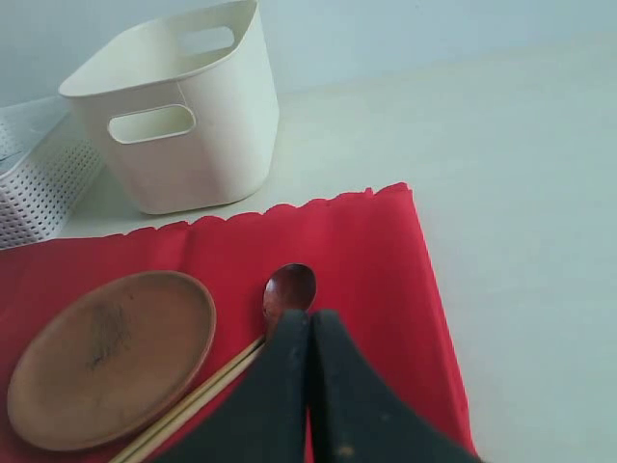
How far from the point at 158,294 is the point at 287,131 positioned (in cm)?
28.4

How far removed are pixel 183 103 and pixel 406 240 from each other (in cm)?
22.1

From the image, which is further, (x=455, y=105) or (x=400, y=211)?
(x=455, y=105)

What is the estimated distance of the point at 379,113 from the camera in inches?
22.75

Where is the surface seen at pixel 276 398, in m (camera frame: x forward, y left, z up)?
(0.077, 0.005, -0.030)

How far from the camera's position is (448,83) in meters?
0.602

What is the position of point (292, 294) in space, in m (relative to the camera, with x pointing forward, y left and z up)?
(0.355, 0.011, -0.061)

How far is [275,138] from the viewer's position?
0.585m

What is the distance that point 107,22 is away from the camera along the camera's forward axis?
65.3cm

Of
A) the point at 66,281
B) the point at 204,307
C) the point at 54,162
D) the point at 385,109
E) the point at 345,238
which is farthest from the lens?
the point at 385,109

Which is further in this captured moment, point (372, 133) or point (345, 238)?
point (372, 133)

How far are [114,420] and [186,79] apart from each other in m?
0.261

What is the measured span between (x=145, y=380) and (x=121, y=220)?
237mm

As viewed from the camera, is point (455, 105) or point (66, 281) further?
point (455, 105)

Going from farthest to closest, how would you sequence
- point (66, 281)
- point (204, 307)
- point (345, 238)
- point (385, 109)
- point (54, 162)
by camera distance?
point (385, 109)
point (54, 162)
point (66, 281)
point (345, 238)
point (204, 307)

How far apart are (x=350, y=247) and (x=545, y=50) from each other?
427mm

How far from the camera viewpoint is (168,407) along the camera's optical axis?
0.305 m

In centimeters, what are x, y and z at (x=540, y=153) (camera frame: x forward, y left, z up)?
(44.4, -21.6, 5.5)

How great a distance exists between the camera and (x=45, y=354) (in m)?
0.361

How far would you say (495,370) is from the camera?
0.929 feet

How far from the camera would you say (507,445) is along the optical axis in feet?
0.817

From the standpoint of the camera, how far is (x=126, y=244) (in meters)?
0.465

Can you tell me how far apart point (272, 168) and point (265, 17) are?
0.234m
